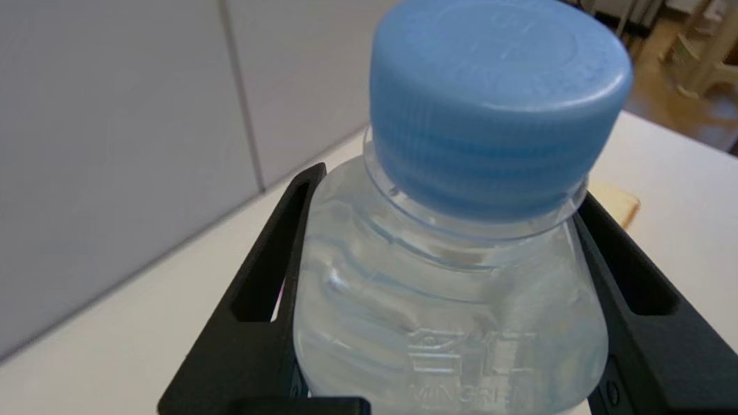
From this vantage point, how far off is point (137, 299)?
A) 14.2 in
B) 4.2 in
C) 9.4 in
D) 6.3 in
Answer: A
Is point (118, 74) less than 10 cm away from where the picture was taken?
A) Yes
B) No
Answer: B
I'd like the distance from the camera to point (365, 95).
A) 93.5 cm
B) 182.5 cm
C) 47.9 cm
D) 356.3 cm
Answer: C
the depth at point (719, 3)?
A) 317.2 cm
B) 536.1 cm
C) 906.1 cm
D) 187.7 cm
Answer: D
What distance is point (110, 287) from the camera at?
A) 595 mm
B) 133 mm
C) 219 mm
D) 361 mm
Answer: D
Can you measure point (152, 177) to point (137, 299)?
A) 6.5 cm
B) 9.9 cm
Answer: B
